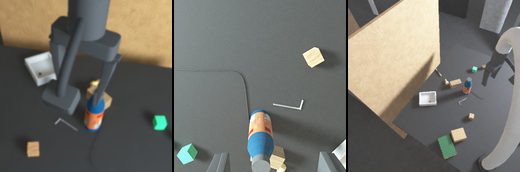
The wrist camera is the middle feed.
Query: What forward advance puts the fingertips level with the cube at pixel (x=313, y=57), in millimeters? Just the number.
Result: 241
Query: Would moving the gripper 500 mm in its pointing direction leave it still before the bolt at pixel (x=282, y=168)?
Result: no
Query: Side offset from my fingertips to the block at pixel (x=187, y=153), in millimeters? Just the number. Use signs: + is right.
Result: -186
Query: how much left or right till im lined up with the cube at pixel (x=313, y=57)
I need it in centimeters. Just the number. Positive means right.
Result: 9.9
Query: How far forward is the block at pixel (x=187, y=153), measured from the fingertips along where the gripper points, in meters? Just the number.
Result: 0.239
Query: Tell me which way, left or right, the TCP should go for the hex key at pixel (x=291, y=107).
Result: right
